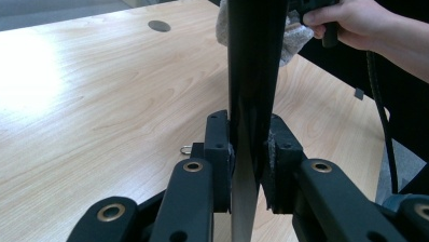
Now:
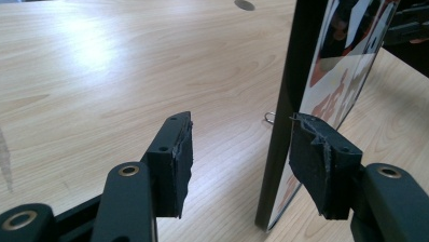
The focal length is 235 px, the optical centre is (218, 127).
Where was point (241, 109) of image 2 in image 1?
[156, 146]
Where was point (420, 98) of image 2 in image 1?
[331, 99]
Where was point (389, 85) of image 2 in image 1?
[304, 91]
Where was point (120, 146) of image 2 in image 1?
[4, 225]
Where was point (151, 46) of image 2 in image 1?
[48, 90]
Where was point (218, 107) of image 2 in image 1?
[129, 149]
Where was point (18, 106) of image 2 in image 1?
out of view
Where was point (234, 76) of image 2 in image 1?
[147, 109]
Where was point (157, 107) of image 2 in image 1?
[56, 164]
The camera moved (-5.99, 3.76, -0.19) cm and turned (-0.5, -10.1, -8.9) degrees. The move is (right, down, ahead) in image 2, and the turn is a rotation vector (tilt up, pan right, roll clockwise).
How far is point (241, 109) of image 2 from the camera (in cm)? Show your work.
In image 1: (156, 146)
Lens distortion: small
With the camera's turn undone = (156, 146) rotated by (0.5, 10.1, 8.9) degrees = (197, 137)
Shift in x = 197 - 241 = -44 px
Pixels from centre = 197 - 218 = -21 px
Depth = (focal length × move right - pixels from centre × move ahead) / shift = (235 × (-5.99) - (-21) × (-0.19)) / (-44) = (-1407.65 - 3.99) / (-44) = -1411.64 / (-44) = 32.1 cm
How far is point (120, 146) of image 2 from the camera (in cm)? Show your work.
In image 1: (4, 225)
Lens distortion: small
With the camera's turn undone = (4, 225) rotated by (0.5, 10.1, 8.9) degrees = (60, 183)
Shift in x = 60 - 120 = -60 px
Pixels from centre = 60 - 218 = -158 px
Depth = (focal length × move right - pixels from centre × move ahead) / shift = (235 × (-5.99) - (-158) × (-0.19)) / (-60) = (-1407.65 - 30.02) / (-60) = -1437.67 / (-60) = 24.0 cm
